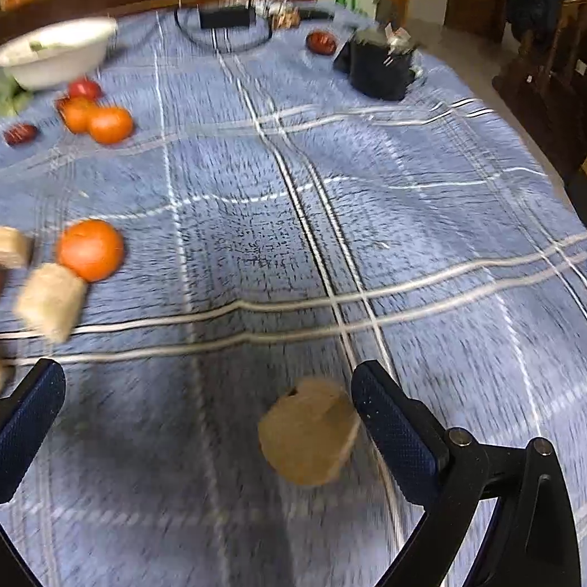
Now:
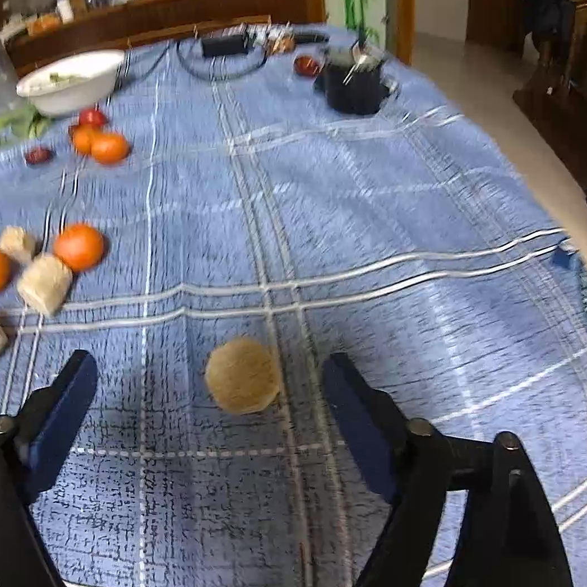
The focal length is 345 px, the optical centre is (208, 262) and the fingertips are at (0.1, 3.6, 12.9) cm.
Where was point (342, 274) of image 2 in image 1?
[413, 283]
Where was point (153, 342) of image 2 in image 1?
[210, 377]
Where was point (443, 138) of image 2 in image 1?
[477, 132]
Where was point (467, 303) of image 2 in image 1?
[530, 313]
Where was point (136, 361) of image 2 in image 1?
[190, 403]
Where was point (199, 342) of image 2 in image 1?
[270, 376]
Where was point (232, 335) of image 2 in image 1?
[306, 363]
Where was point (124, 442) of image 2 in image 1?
[189, 508]
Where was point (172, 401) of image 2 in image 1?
[247, 455]
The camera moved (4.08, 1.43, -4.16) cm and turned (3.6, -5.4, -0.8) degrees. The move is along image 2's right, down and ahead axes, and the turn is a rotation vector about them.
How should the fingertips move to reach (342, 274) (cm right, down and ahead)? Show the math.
Match in image 1: (413, 283)
Lens distortion: too large to triangulate
Depth ~ 17.7 cm
Right of the camera ~ 7.3 cm
Down from the camera ~ 0.7 cm
Offset = (right, down, depth) - fingertips = (7.3, 0.7, 17.7) - (0.1, 3.6, 12.9) = (7.2, -2.9, 4.8) cm
If I closed now, would that point be between the fingertips? no
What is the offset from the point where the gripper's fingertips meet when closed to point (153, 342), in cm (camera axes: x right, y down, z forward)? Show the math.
Match in image 1: (210, 377)
Lens distortion: small
Corrected for the turn = (210, 377) rotated by (-3.6, 5.4, 0.8) degrees = (241, 403)
Shift in x = 241 - 153 = 88 px
Pixels from centre = 241 - 208 = 33 px
Depth = (focal length * move right - pixels from centre * move ahead) / shift = (345 * 4.08 - 33 * (-4.16)) / 88 = (1407.6 - (-137.28)) / 88 = 1544.88 / 88 = 17.6 cm
Right of the camera ~ -2.9 cm
Down from the camera ~ 4.2 cm
Offset = (right, down, depth) - fingertips = (-2.9, 4.2, 17.6) - (0.1, 3.6, 12.9) = (-3.0, 0.6, 4.7) cm
If I closed now, would that point be between the fingertips? no
